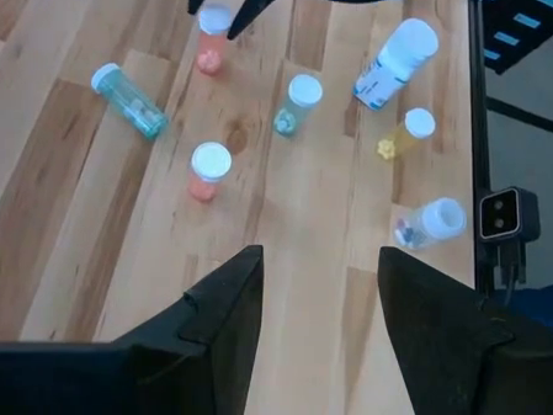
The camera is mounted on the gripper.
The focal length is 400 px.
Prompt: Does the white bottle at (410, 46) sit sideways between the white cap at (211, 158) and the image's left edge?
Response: no

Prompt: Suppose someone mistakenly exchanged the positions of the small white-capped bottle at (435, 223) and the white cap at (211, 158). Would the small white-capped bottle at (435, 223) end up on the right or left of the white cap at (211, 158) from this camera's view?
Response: left

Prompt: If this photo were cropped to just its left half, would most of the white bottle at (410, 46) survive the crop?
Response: no

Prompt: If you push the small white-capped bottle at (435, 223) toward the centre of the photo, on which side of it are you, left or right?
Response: right

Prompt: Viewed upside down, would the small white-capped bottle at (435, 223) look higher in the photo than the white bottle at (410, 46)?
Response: yes

